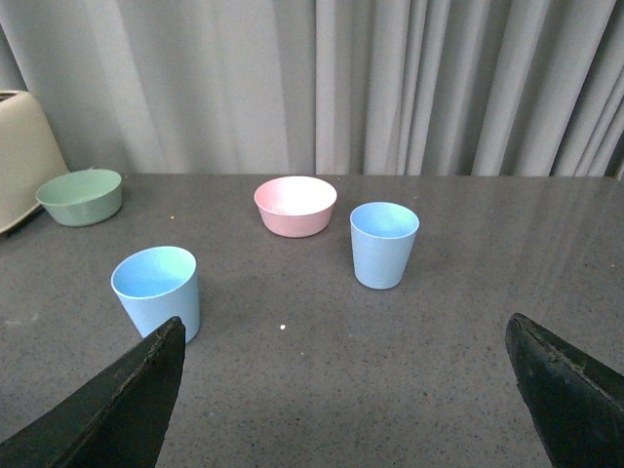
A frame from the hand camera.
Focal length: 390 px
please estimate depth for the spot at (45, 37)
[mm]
617 millimeters.
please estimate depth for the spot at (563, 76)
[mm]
626 millimeters.
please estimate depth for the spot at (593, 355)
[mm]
383 millimeters.
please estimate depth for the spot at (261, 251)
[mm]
530 millimeters.
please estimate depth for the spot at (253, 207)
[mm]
633 millimeters.
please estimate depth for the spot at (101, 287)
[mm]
468 millimeters.
